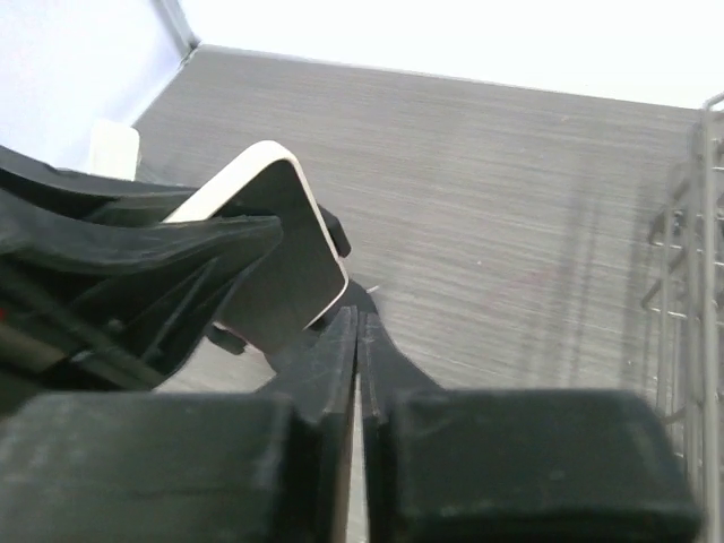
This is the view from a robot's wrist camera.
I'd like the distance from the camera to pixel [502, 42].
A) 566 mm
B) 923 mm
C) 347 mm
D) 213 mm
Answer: A
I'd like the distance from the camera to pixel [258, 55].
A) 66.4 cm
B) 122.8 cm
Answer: A
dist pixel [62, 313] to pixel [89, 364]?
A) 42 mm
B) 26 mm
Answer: B
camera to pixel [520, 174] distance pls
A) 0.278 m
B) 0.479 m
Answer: B
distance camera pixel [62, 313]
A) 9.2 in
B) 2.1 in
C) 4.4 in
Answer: C
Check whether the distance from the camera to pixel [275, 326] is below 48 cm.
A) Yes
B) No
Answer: A
